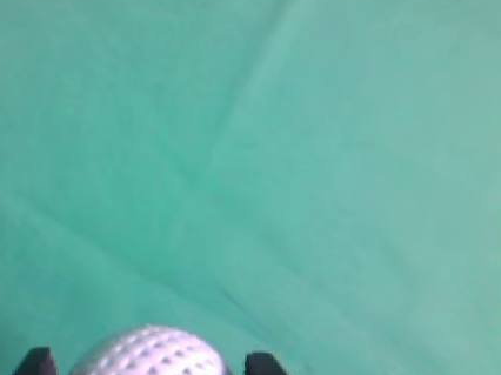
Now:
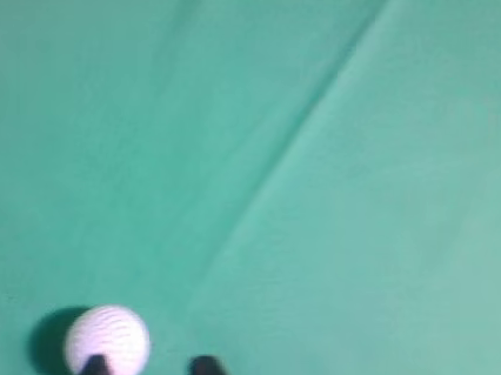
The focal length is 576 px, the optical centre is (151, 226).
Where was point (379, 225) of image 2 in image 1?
out of view
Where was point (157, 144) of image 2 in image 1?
out of view
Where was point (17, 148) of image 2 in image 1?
out of view
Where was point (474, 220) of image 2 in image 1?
out of view
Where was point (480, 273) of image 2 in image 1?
out of view
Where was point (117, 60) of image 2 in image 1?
out of view
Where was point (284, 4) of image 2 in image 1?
out of view
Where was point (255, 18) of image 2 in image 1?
out of view
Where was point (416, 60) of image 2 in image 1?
out of view
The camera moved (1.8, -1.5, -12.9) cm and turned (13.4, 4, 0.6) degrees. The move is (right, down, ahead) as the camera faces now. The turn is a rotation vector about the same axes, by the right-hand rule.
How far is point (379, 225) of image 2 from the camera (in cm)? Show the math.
In image 1: out of view, so can't triangulate
Depth by eye ~ 38.7 cm
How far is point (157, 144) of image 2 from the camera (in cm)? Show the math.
In image 1: out of view, so can't triangulate
Depth by eye ~ 38.5 cm
